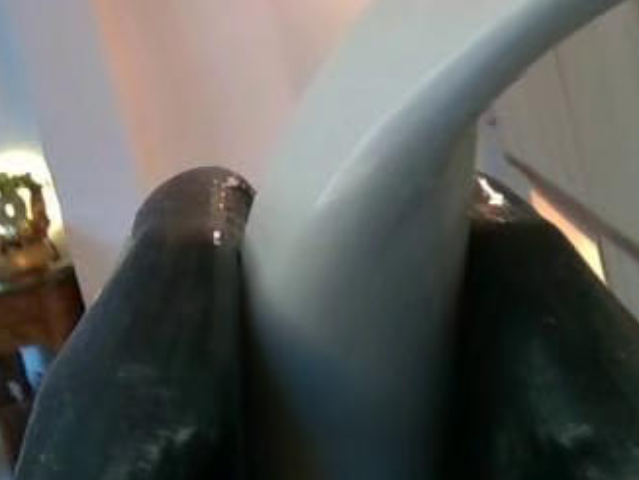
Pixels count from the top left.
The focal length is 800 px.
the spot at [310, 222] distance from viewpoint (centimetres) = 6.2
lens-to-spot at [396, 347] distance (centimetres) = 6.6
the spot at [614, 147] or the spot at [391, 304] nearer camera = spot at [391, 304]
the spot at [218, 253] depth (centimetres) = 6.8
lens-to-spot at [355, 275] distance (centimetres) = 6.2
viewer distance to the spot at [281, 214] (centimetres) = 6.6
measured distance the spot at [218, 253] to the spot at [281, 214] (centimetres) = 0.7
